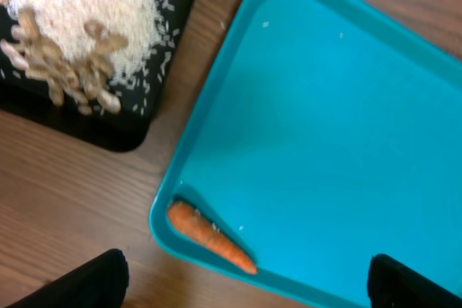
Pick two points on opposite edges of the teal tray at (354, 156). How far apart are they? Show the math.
Actual size ~ 30.9 cm
Edges: (308, 302), (422, 40)
Size in pixels = sqrt((422 - 308)**2 + (302 - 40)**2) = 286 px
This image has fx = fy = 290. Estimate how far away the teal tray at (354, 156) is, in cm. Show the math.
Depth = focal length * actual size / size in pixels = 290 * 30.9 / 286 = 31.3 cm
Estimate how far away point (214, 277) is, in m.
0.351
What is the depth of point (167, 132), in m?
0.287
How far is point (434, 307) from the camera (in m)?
0.063
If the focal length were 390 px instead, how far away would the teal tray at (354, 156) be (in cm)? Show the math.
Depth = focal length * actual size / size in pixels = 390 * 30.9 / 286 = 42.1 cm
